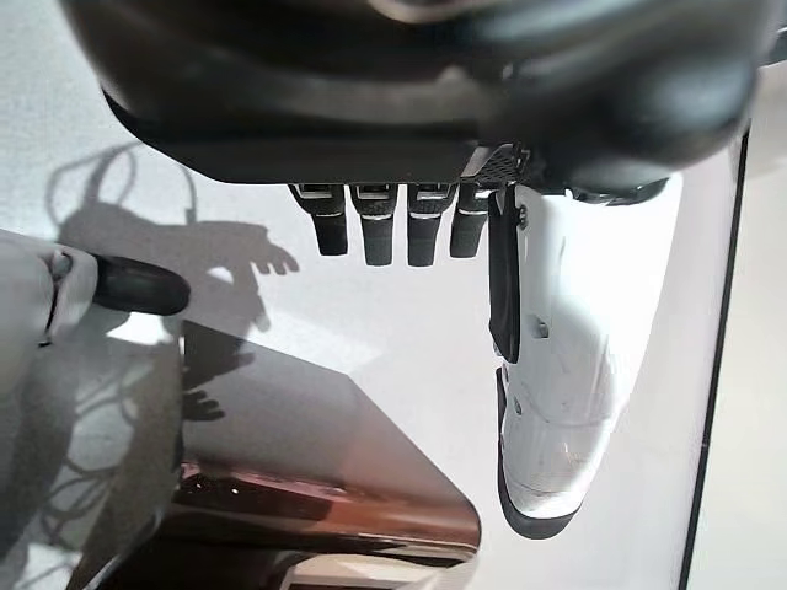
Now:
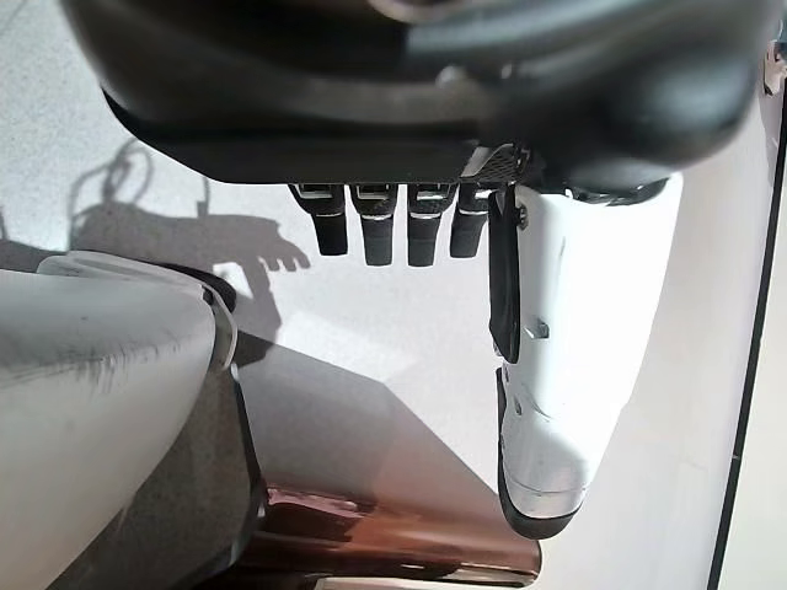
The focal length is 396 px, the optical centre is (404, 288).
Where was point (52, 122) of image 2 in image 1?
out of view
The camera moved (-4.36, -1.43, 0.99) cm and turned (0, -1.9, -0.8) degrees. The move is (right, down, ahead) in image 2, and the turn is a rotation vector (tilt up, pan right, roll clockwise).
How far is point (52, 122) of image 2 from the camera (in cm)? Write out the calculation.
Same point in image 1: out of view, so can't triangulate
Estimated depth ≈ 45.9 cm
